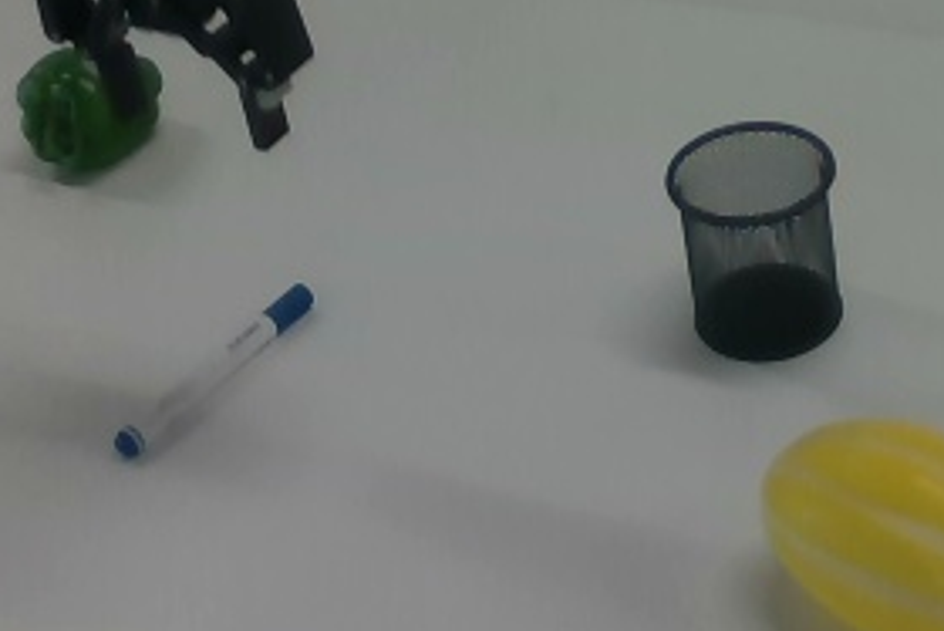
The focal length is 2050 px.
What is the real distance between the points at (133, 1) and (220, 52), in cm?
5.4
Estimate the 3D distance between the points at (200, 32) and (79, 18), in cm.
10.1
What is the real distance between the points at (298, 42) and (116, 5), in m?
0.09
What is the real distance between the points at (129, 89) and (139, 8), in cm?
7.3
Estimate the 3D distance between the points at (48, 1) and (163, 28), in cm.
7.3
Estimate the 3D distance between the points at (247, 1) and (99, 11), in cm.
9.7
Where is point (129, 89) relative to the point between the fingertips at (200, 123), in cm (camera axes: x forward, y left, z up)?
1.3, 4.0, 1.7
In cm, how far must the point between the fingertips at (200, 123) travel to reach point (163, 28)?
6.6
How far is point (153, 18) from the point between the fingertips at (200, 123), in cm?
7.0
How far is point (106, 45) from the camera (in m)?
1.04
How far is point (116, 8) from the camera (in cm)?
100.0
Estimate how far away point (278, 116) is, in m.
1.01
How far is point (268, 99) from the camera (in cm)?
100.4
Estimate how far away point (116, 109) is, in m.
1.06
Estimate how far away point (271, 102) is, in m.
1.01
